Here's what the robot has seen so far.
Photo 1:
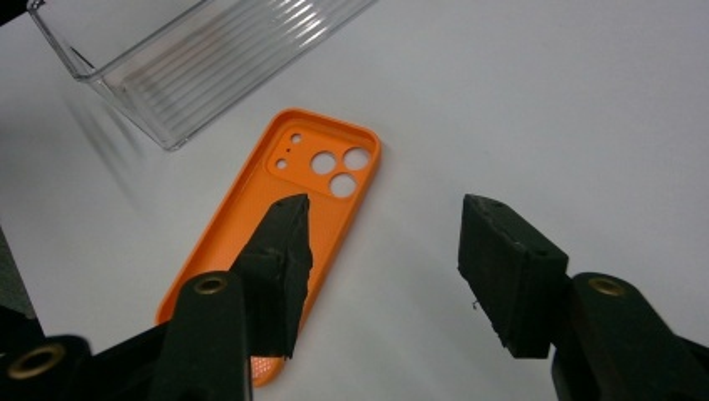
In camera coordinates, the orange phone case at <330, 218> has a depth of 210 millimeters.
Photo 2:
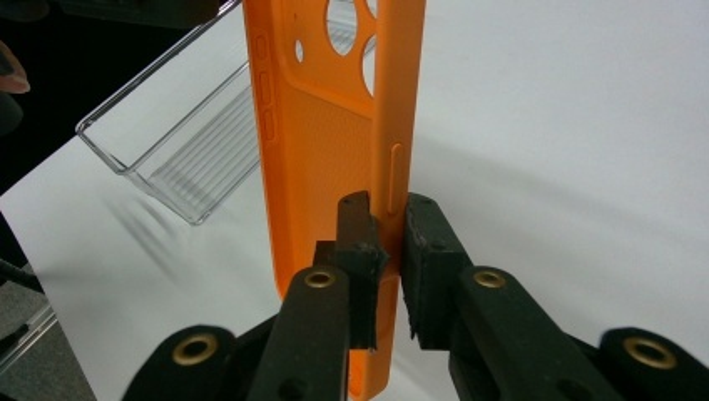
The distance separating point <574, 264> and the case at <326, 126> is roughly 161 millimeters.
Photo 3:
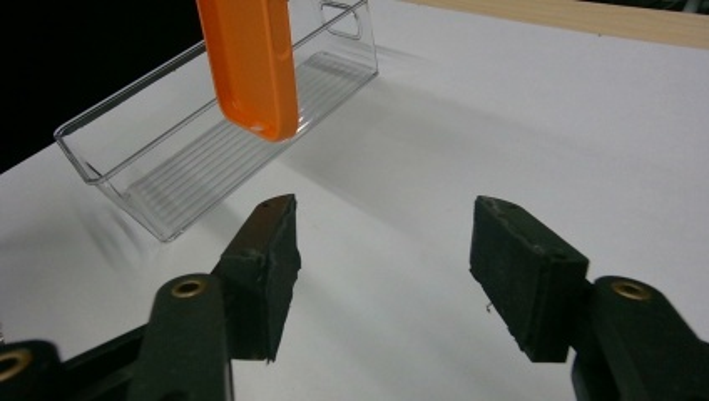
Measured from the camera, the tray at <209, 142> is 343 millimeters away.
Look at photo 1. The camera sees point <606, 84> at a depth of 222 millimeters.
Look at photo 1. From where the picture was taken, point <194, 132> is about 254 millimeters away.
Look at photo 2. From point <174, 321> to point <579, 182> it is 271 millimeters.
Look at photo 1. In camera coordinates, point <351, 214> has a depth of 204 millimeters.
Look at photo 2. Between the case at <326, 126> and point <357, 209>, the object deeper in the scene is the case at <326, 126>.
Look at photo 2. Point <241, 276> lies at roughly 247 millimeters from the camera.
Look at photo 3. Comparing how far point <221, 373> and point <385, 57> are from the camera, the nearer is point <221, 373>.
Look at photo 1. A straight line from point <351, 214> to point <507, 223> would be 132 millimeters long.
